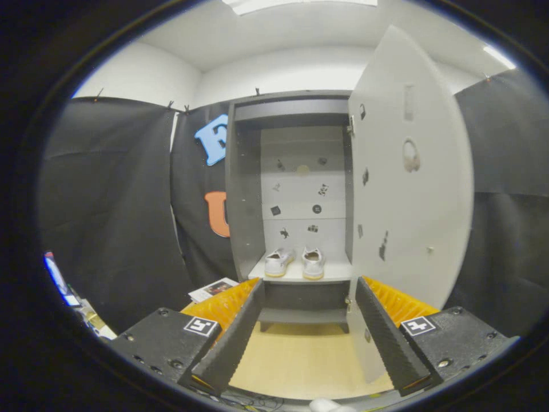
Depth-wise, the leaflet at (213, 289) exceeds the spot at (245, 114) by 287 millimeters.
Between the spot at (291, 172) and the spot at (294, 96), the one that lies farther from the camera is the spot at (291, 172).
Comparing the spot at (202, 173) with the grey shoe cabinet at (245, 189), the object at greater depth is the spot at (202, 173).
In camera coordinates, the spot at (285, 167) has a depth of 811 millimeters.
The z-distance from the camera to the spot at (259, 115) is 514 millimeters.
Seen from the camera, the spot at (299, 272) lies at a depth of 615 millimeters.
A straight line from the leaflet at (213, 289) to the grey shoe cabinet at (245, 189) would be 590 millimeters long.
